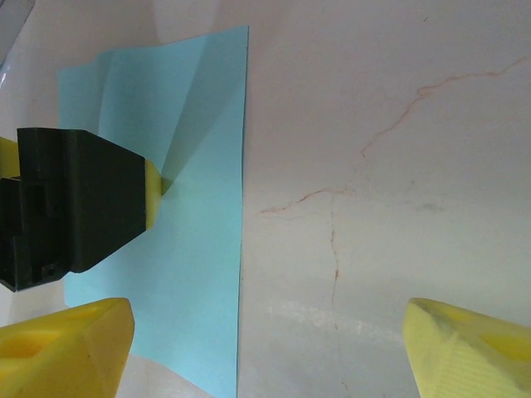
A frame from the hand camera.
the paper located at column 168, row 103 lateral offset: 57 mm to the left
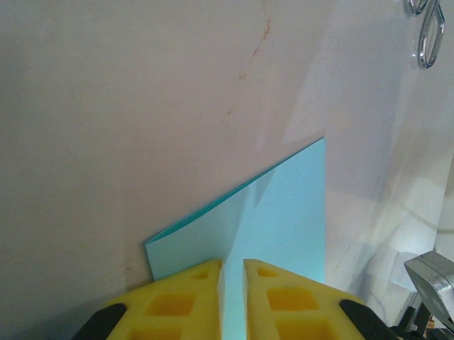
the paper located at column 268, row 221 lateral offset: 15 mm to the right
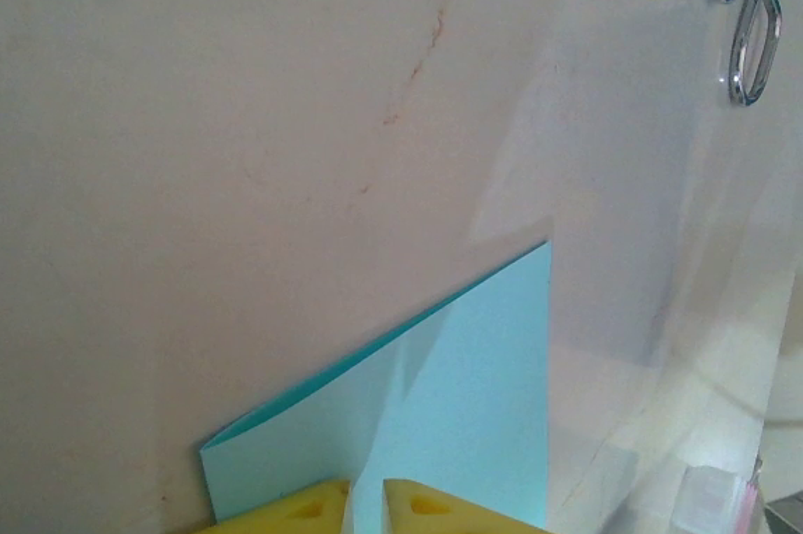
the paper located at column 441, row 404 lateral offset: 16 mm to the right
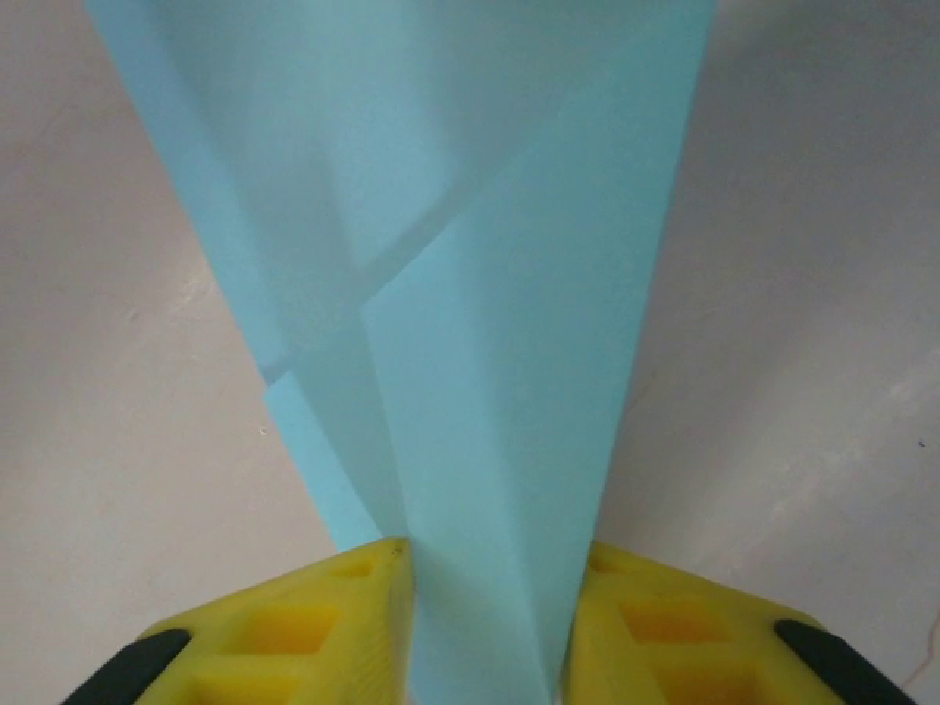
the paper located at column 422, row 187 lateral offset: 11 mm to the left
